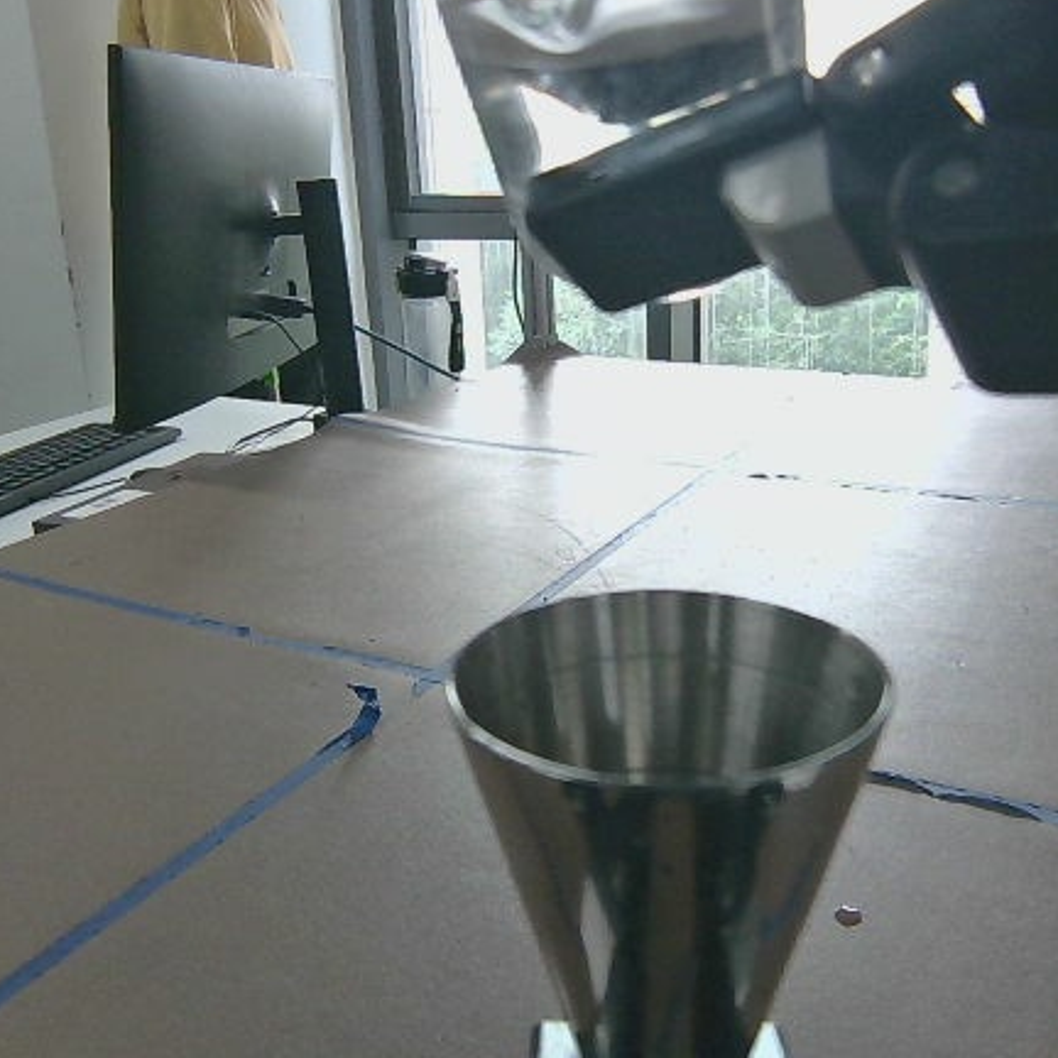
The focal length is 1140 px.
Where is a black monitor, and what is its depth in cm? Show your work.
Pixel: (221, 145)
Opposite edges: (231, 64), (238, 385)
Size in the image = sqrt((238 - 231)^2 + (385 - 64)^2) = 321 px
Physical size ≈ 31.0 cm
Distance = focal length * physical size / size in the image = 1140 * 31.0 / 321 = 110.1 cm
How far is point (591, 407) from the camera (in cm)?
116.4
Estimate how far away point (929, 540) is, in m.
0.769
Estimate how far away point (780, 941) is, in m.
0.196
